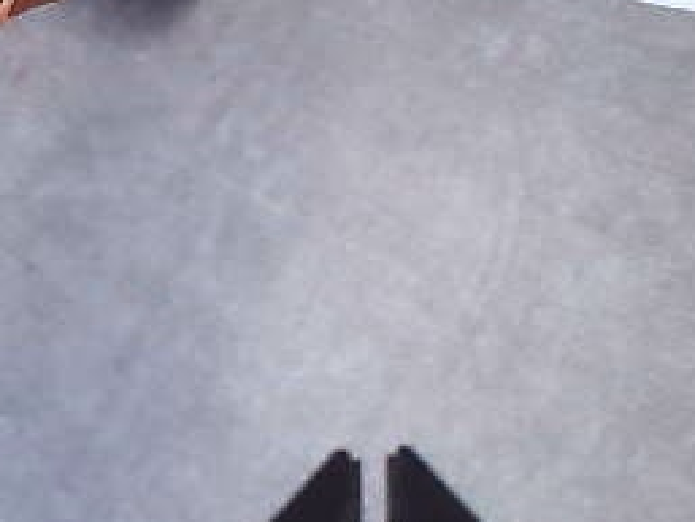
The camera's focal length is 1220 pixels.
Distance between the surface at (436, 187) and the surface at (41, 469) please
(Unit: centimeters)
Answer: 15.8 centimeters
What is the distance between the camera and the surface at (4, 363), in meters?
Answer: 0.409 meters
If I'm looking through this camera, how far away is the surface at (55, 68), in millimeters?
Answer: 420 millimeters
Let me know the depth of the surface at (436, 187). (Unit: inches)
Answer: 13.7 inches
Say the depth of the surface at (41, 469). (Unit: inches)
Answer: 15.5 inches
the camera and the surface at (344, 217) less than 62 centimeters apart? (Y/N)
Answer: Y
